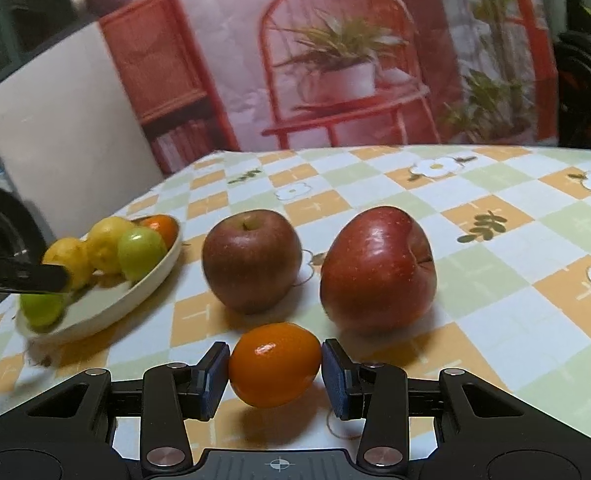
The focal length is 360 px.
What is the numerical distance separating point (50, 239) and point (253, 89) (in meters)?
0.998

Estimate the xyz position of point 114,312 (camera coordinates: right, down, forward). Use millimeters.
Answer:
(-135, 53, 250)

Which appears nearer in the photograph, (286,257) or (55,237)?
(286,257)

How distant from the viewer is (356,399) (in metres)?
0.094

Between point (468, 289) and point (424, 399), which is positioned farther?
point (468, 289)

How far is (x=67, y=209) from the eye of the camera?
1179 mm

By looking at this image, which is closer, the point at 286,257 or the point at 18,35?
the point at 286,257

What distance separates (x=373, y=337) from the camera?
0.626 ft

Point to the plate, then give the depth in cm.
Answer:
(124, 297), 25.3 cm

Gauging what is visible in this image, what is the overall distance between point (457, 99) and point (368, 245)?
3.119 feet

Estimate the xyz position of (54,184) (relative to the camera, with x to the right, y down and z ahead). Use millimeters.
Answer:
(-869, -215, 1128)

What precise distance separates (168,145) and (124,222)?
1.946ft

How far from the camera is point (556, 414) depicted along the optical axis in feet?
0.377

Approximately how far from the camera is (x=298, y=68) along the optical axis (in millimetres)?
832

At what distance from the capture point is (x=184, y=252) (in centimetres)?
34.8

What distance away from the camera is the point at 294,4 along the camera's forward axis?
753mm

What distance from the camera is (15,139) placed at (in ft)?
3.338

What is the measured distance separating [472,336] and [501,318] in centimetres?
2.1
